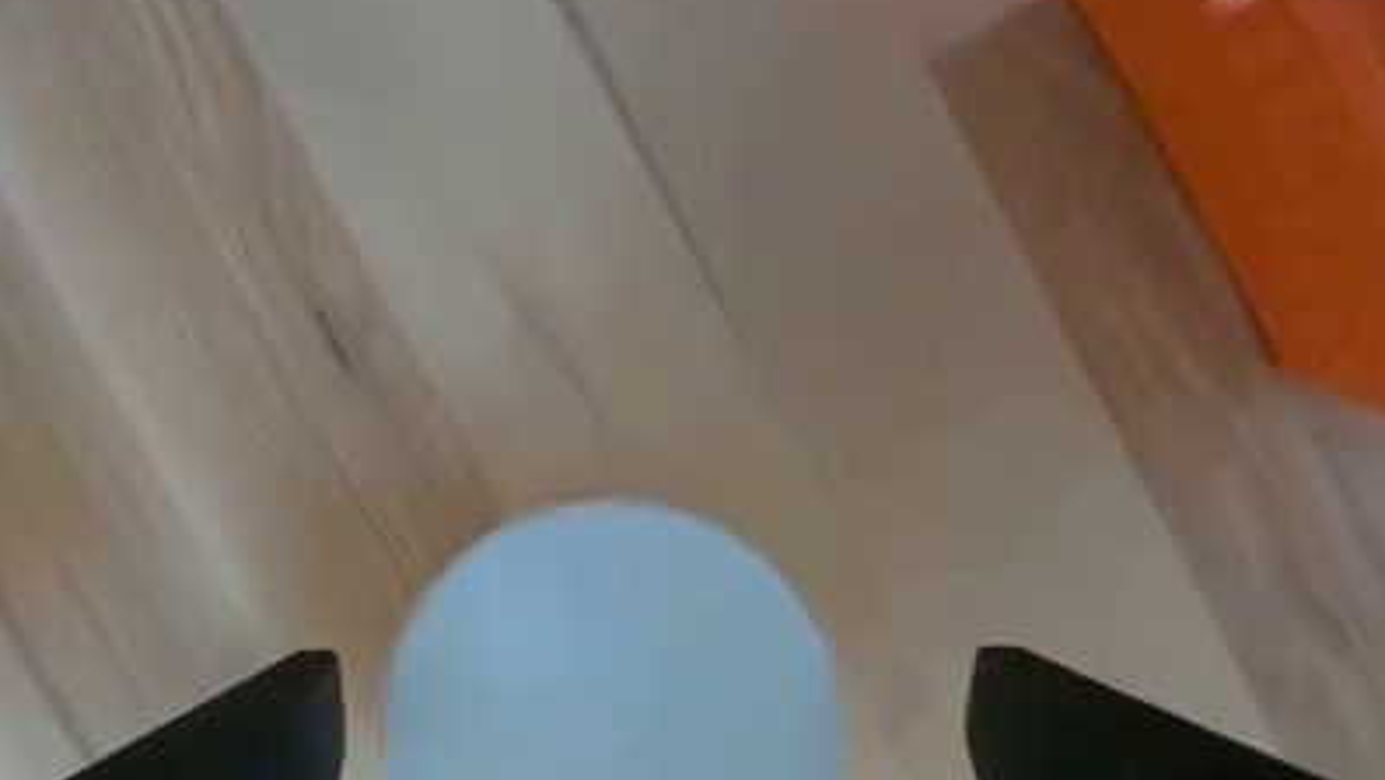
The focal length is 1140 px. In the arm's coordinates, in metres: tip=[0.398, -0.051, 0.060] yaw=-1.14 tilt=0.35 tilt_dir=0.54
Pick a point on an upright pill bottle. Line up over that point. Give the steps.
Upright pill bottle: pixel (610, 725)
Where the gripper would land: (669, 701)
Error right in the picture ≈ -0.006 m
Error up in the picture ≈ -0.003 m
Picture right, in the arm's axes = (cos(yaw), sin(yaw)) = (cos(-1.14), sin(-1.14)) = (0.418, -0.909)
Picture up, in the arm's axes = (-sin(yaw), cos(yaw)) = (0.909, 0.418)
Move = error right × picture right + error up × picture up = -0.006 × (0.418, -0.909) + (-0.003) × (0.909, 0.418) = (-0.005, 0.004) m
New position = tip + move = (0.398, -0.051) + (-0.005, 0.004) = (0.393, -0.047) m
Length of the move = √((-0.005)² + 0.004²) = 0.006 m
Lined up to begin with (within 0.02 m)? 0.006 < 0.02, so yes
